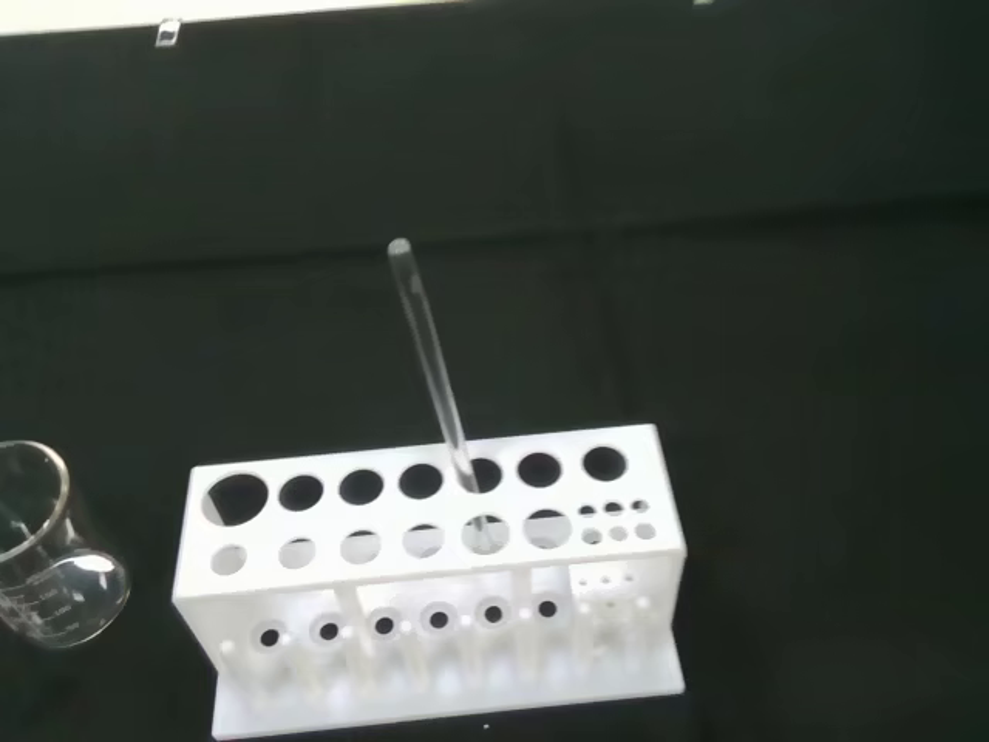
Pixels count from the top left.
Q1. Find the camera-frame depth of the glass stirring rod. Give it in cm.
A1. roughly 32.4 cm

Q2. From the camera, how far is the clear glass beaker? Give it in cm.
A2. roughly 46.1 cm

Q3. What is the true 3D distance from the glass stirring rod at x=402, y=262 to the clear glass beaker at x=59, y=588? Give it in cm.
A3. roughly 26.7 cm

